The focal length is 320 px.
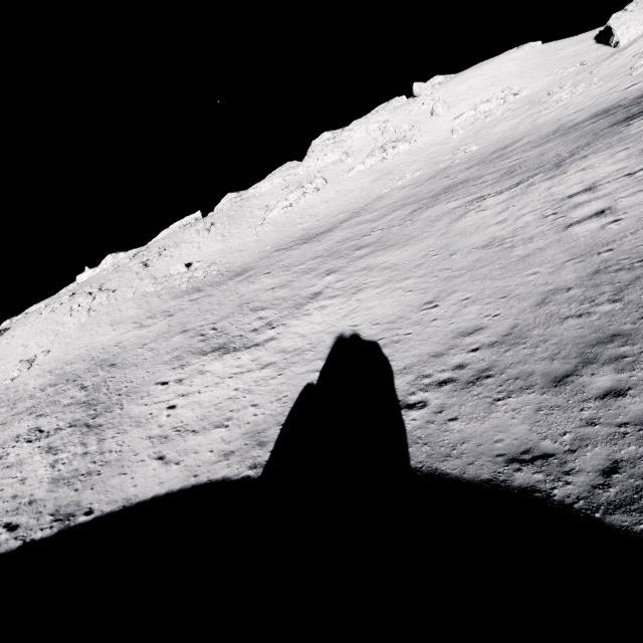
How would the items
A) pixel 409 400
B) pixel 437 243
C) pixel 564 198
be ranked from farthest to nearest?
pixel 437 243 > pixel 564 198 > pixel 409 400

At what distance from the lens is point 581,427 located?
6.91m

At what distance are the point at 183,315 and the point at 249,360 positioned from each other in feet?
53.8

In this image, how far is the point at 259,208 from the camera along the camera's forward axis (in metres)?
60.0

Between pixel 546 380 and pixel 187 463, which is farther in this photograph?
pixel 187 463

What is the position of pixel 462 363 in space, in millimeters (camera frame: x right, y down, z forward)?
(4813, 1421, 10961)

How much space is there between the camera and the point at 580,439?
6.70 m

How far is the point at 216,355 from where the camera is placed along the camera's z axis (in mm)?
21609

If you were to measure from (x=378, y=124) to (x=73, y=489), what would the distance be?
73148 millimetres

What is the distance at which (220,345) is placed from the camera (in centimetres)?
2275

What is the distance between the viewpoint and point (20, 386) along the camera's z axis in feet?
112

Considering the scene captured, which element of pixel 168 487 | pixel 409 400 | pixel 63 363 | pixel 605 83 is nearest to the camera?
pixel 409 400

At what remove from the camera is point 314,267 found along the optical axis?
2827cm

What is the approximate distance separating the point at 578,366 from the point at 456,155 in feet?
146

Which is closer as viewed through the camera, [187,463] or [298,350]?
[187,463]

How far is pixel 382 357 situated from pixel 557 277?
23.3ft

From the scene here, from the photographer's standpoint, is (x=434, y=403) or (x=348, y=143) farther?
(x=348, y=143)

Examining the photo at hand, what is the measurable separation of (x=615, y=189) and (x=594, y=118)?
70.9 ft

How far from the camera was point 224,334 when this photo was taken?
79.1 ft

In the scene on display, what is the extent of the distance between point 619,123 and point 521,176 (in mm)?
6898

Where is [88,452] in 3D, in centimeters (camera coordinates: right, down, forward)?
(-1217, 686, 1683)

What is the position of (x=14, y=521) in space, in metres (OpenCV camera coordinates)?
(-13.19, 8.61, 13.81)

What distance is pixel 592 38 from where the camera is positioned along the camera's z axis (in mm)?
50438
